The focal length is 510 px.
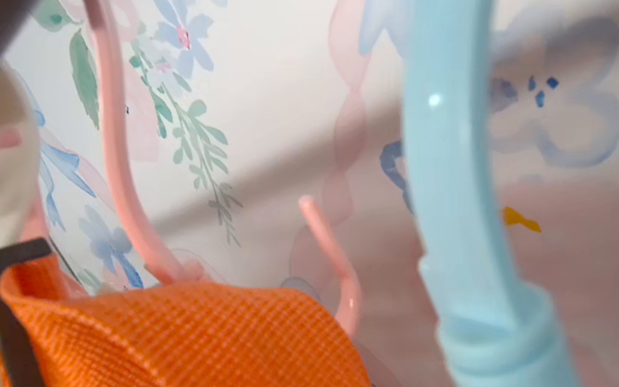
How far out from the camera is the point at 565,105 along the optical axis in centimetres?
24.9

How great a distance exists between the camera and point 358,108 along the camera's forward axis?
1.053 ft

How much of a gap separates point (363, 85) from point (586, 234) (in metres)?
0.143

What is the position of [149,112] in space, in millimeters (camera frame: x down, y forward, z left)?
(-63, 454, 141)

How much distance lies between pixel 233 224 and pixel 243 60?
137 mm

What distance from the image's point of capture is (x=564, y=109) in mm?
250

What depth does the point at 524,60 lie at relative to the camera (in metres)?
0.253

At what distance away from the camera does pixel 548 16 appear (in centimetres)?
24.1

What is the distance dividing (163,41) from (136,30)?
30 mm

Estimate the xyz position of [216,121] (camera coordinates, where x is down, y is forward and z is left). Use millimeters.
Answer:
(-49, 406, 74)

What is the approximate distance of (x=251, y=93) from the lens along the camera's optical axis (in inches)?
14.60

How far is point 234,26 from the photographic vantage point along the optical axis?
0.356 meters

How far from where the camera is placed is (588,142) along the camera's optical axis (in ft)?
0.817

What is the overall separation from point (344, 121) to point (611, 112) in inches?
5.76

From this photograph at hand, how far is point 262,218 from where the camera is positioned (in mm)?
418

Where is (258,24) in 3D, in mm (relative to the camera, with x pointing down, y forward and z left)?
(-97, 344, 34)
